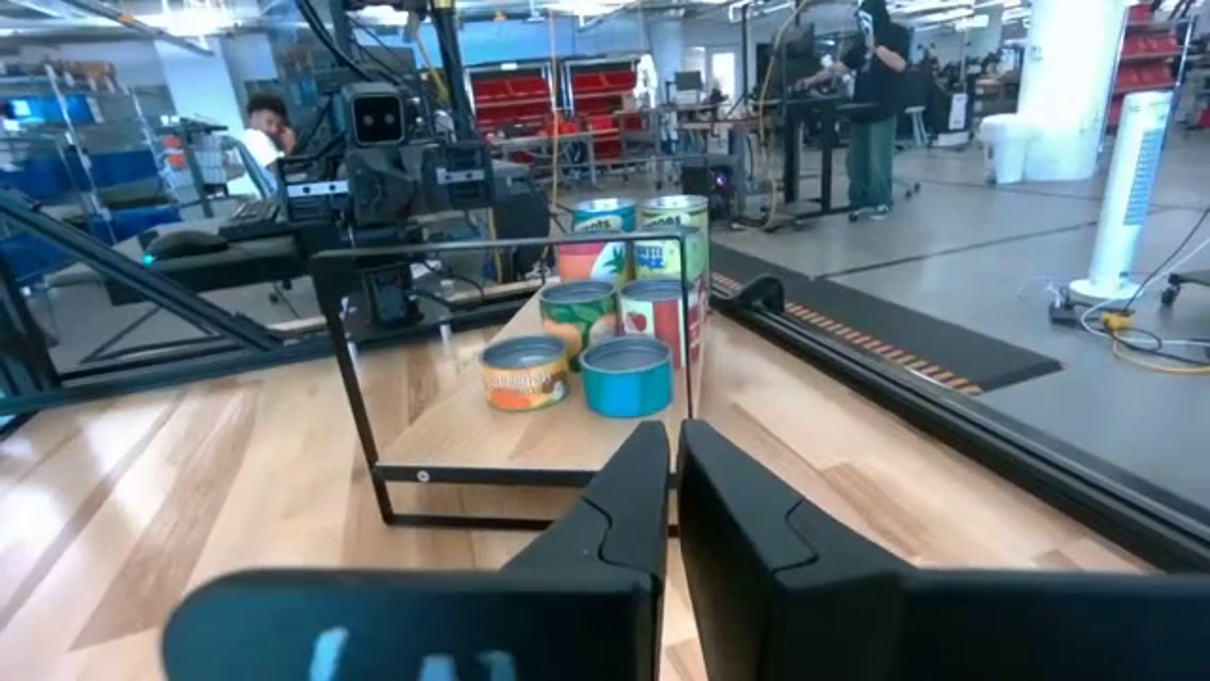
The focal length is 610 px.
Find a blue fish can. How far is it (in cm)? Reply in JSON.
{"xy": [624, 362], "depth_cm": 43.0}
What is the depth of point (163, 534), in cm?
41.3
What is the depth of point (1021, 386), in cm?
220.7
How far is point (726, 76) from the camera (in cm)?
380.1
